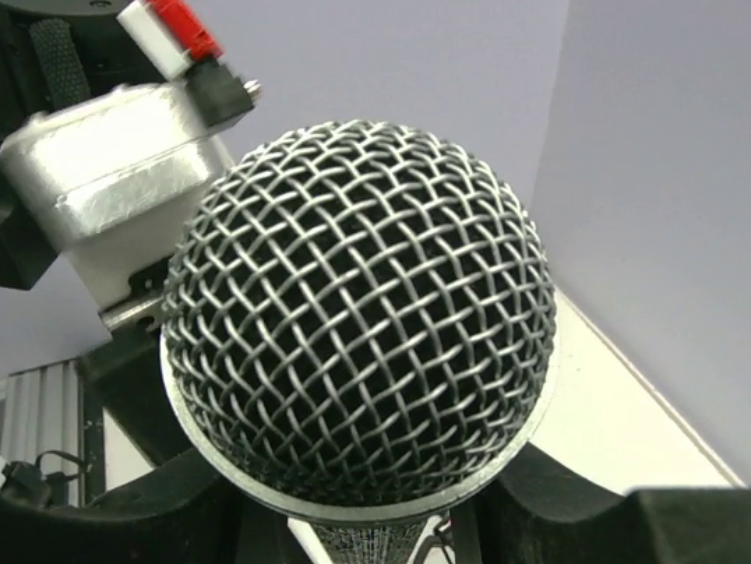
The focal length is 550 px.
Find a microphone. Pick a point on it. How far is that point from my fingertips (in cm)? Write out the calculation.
Where the fingertips would meet: at (373, 392), depth ≈ 14.9 cm
Microphone: at (356, 345), depth ≈ 6.5 cm
Forward = object depth - fingertip depth = 6.5 - 14.9 = -8.4 cm
Right of the fingertips ≈ 0.1 cm
Down from the fingertips ≈ -1.7 cm
Straight-line distance = √(forward² + right² + down²) = √((-8.4)² + 0.1² + (-1.7)²) = 8.6 cm
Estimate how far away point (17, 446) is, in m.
0.686
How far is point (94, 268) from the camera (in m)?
0.151
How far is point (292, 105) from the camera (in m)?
0.674
